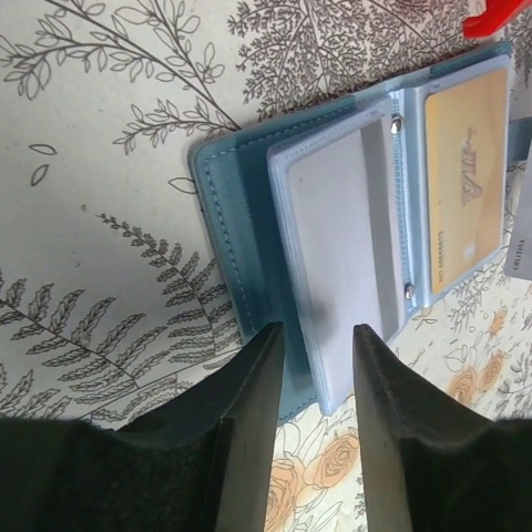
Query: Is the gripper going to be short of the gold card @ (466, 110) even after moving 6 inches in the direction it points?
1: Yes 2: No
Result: 2
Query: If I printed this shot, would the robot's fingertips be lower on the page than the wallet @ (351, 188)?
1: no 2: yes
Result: 2
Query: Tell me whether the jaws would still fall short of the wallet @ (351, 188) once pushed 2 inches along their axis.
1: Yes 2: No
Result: 2
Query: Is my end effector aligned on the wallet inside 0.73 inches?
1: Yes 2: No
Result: 2
